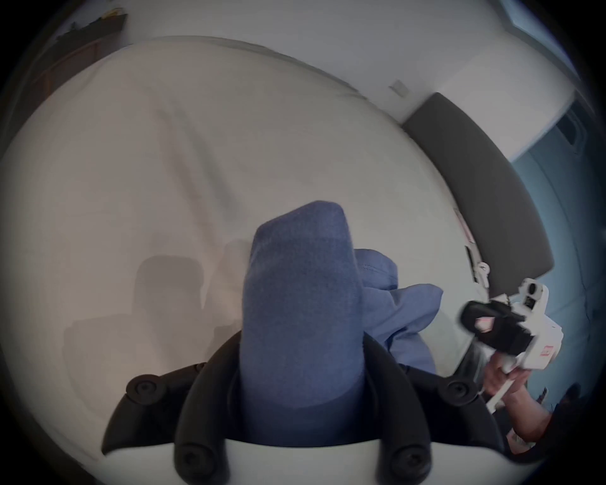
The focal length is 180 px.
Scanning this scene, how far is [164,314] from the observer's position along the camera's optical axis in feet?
0.318

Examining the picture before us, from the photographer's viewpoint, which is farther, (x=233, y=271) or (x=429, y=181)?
(x=429, y=181)

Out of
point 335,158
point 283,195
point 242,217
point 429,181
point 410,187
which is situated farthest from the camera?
point 429,181

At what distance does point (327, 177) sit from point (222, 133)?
0.162 meters

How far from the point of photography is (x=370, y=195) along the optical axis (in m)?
0.295

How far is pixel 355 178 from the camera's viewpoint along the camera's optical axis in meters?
0.295

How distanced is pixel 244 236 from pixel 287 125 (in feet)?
0.762

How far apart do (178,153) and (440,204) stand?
85.5 cm

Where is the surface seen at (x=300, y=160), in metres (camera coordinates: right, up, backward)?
(-0.005, 0.119, -0.240)

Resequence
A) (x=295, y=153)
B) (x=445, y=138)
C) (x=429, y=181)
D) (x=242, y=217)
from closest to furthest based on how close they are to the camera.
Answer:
(x=242, y=217), (x=295, y=153), (x=429, y=181), (x=445, y=138)

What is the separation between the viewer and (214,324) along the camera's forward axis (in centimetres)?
11.3

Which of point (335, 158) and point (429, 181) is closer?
point (335, 158)

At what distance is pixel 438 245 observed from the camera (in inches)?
15.66

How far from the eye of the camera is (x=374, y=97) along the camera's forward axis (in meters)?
1.001

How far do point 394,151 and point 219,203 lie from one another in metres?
0.645

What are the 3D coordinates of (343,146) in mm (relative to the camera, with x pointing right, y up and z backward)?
(85, 201, -335)

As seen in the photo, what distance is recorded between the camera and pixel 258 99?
0.274m

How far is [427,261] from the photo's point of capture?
1.050 ft

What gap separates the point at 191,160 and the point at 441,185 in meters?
1.214

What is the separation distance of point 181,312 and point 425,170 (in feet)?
3.436

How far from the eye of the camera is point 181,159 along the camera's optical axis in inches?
5.90

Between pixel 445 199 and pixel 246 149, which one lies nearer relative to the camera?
pixel 246 149

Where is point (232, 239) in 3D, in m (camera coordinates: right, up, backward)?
(-0.061, 0.003, -0.148)
